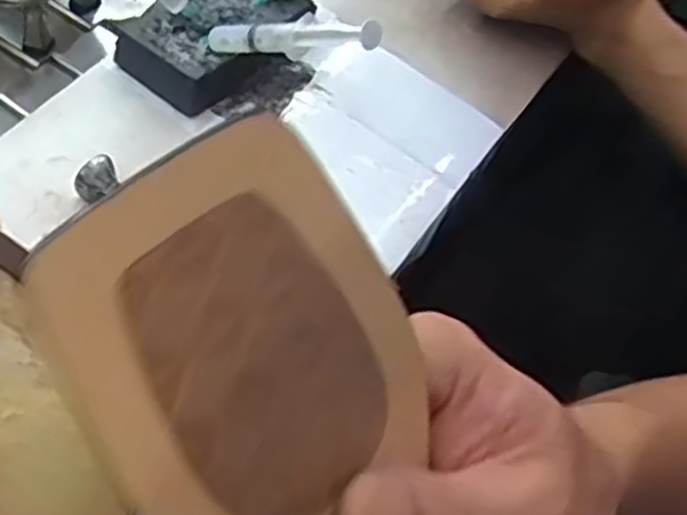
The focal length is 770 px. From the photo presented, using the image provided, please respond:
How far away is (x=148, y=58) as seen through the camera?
50.4 cm

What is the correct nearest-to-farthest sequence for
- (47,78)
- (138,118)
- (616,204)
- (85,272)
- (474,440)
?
(85,272) → (474,440) → (138,118) → (47,78) → (616,204)

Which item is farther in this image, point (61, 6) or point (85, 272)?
point (61, 6)

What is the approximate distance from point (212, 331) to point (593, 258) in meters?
0.733

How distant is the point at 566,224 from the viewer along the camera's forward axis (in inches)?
32.71

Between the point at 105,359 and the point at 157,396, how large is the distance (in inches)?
0.59

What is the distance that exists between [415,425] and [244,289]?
7.6cm

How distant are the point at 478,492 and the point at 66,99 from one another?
15.79 inches

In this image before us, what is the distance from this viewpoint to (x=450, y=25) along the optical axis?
0.645 m

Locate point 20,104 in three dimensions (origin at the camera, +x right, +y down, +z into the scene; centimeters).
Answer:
(-25.0, -12.1, 56.1)

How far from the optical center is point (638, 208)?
811 millimetres

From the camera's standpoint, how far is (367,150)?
54.4 centimetres

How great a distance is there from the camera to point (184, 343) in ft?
0.489

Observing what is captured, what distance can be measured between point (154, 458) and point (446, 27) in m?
0.553

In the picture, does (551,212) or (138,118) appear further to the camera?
(551,212)

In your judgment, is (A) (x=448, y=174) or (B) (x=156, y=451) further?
(A) (x=448, y=174)

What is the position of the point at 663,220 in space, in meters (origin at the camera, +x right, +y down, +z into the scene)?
(0.277, -0.032, 0.813)

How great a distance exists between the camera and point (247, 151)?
0.508 ft

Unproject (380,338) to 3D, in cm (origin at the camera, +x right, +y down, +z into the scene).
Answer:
(0.7, 2.0, 19.3)

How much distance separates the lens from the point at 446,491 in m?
0.206

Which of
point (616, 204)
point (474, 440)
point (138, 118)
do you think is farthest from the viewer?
point (616, 204)

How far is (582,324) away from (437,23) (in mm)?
393

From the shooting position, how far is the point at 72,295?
131mm
